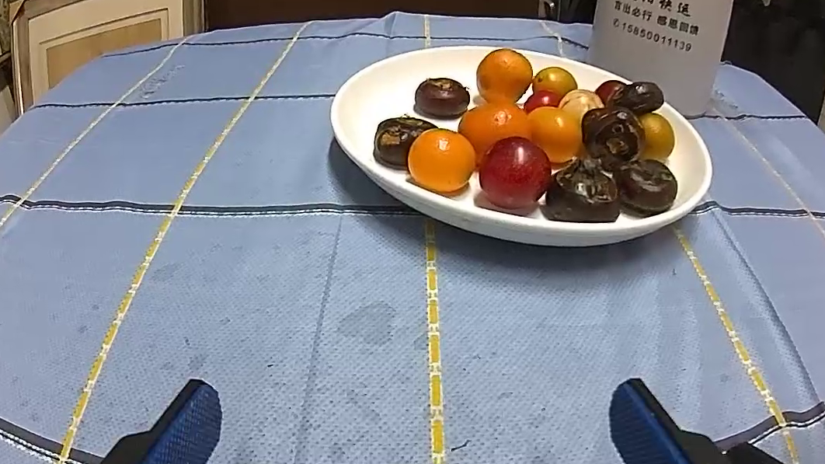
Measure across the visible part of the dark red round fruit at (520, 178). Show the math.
Real size ≈ 3.6 cm
Edge pixels: (486, 154), (542, 194)
Size in pixels = sqrt((542 - 486)^2 + (194 - 154)^2) = 69 px
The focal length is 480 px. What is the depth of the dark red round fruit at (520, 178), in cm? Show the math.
Distance = focal length * real size / size in pixels = 480 * 3.6 / 69 = 25.0 cm
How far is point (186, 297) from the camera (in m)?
0.220
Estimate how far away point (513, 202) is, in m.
0.248
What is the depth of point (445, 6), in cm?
106.2
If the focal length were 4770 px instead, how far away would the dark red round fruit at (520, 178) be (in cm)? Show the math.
Distance = focal length * real size / size in pixels = 4770 * 3.6 / 69 = 248.9 cm
